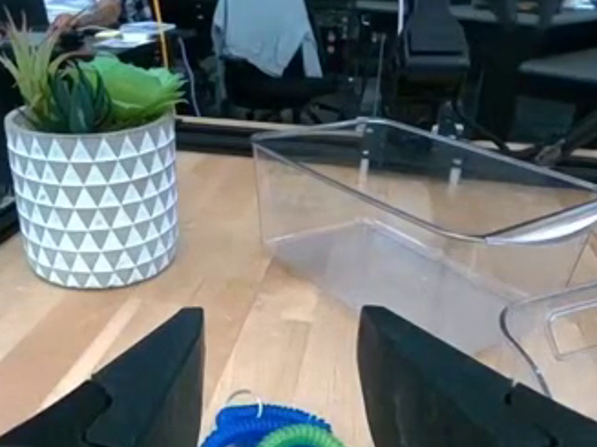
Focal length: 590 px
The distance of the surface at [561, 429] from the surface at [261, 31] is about 341.8 centimetres.
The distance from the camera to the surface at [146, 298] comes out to 44.5 centimetres.
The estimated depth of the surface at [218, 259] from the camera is 51.1 centimetres.
